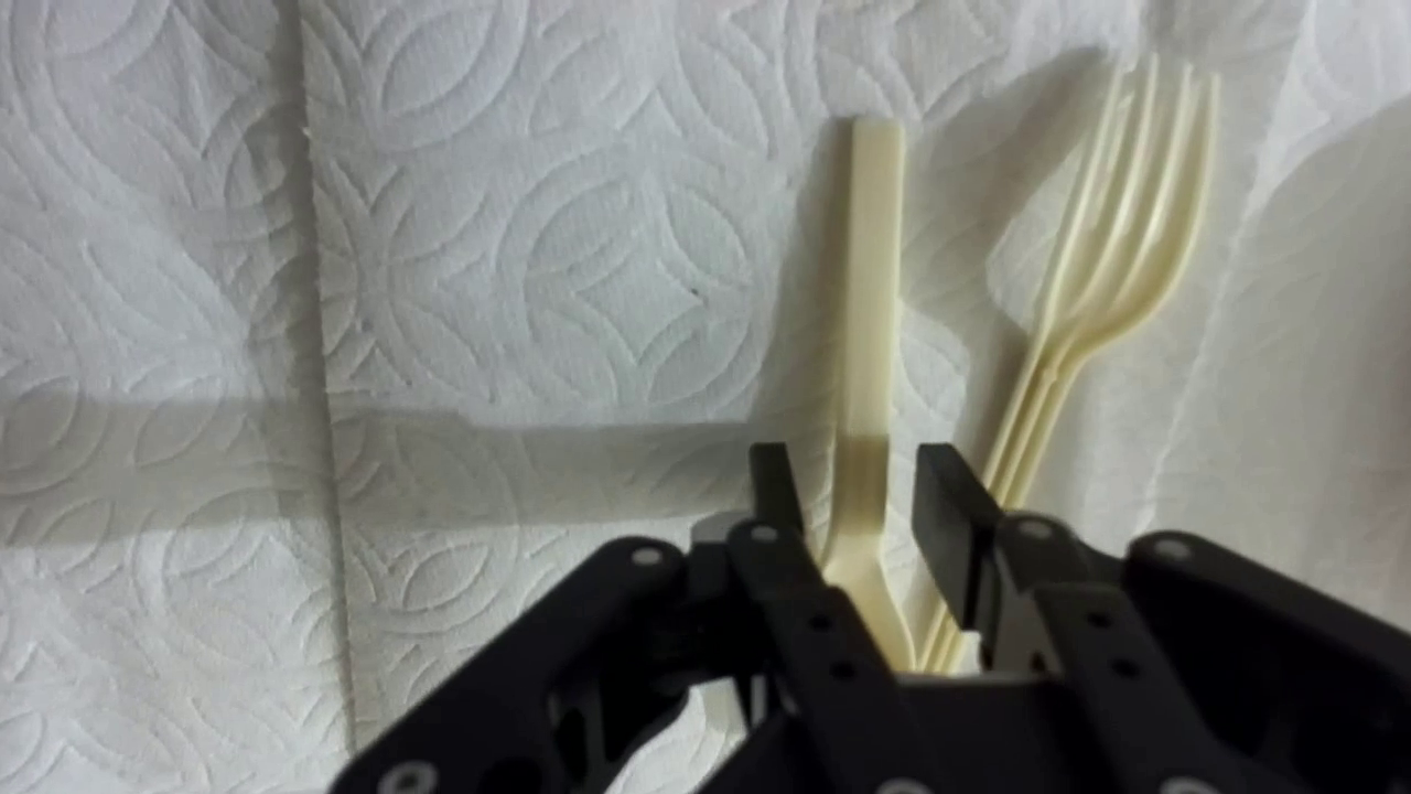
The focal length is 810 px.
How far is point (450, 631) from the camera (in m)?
0.191
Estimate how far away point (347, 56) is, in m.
0.149
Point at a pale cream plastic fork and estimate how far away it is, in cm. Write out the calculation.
Position in the image: (1143, 178)
Edges: (1049, 271), (1158, 305)
Size in the image = √((1158 − 1049)² + (305 − 271)²) = 114 px
True size ≈ 2.3 cm
Distance = focal length × true size / size in the image = 810 × 2.3 / 114 = 16.3 cm
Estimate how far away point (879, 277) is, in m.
0.165
